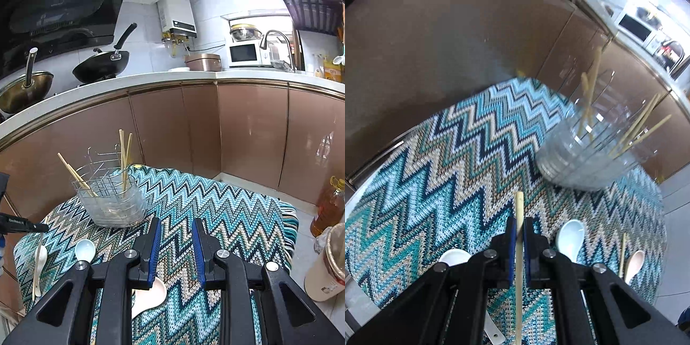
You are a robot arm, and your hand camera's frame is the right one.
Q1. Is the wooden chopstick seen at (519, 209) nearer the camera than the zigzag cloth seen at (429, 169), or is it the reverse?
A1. wooden chopstick

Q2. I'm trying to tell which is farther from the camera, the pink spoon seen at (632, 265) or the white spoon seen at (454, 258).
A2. pink spoon

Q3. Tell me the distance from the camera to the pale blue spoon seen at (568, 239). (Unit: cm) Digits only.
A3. 19.3

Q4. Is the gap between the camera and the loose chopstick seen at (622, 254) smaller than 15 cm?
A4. no

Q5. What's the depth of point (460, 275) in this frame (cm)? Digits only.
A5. 6.4

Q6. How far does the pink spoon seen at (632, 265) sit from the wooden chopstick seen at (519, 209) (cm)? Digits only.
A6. 26.4

